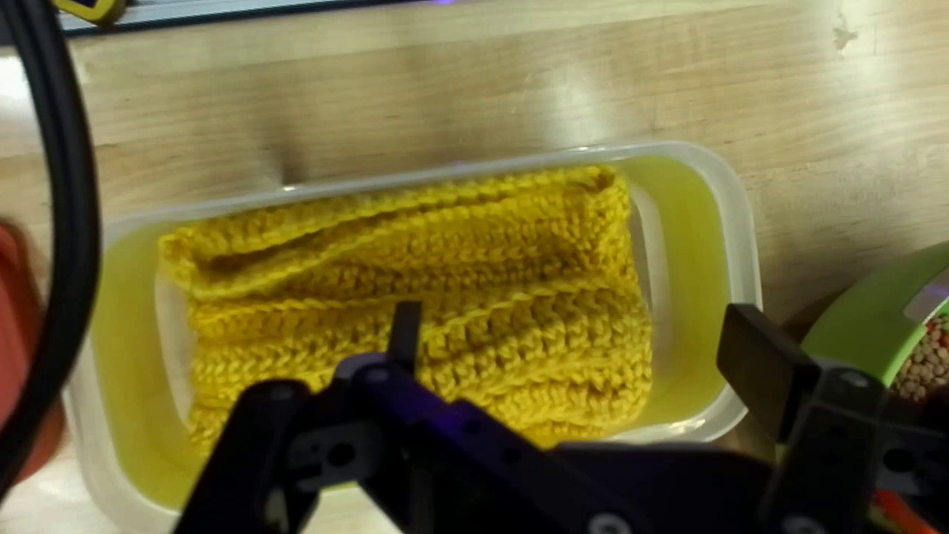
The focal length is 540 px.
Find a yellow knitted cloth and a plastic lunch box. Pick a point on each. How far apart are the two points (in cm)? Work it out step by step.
Yellow knitted cloth: at (506, 247), depth ~ 20.6 cm
Plastic lunch box: at (690, 225), depth ~ 22.9 cm
Gap in the image plane ~ 8.0 cm
Depth gap = 22.9 - 20.6 = 2.3 cm
Total distance = sqrt(gap in the image plane**2 + depth gap**2) = sqrt(8.0**2 + 2.3**2) = 8.3 cm
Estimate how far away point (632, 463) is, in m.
0.093
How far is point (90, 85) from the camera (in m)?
0.233
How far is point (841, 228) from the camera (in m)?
0.278
